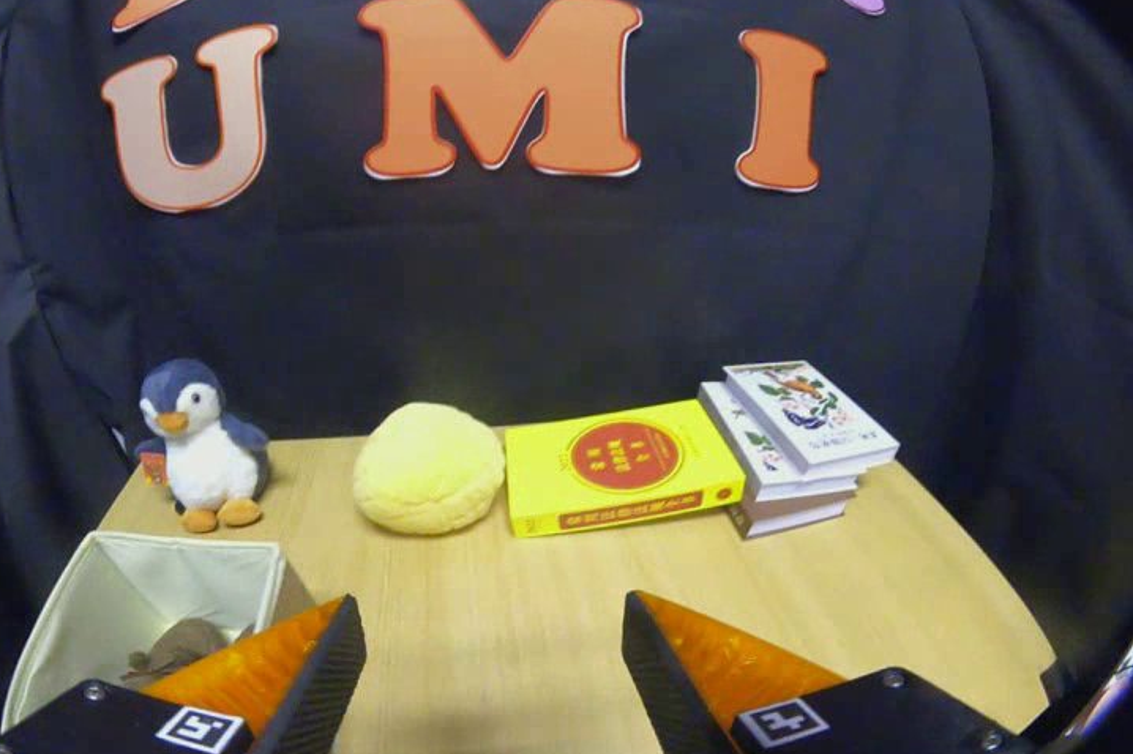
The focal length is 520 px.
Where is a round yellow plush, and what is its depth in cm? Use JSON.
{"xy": [426, 470], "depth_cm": 50.6}
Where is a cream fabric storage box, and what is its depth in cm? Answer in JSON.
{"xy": [139, 581], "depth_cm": 35.0}
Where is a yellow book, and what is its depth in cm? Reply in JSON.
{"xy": [630, 466], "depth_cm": 57.2}
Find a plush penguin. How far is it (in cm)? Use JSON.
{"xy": [216, 447], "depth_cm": 54.0}
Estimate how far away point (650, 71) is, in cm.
54.1
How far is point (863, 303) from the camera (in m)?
0.722
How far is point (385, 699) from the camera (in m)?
0.361
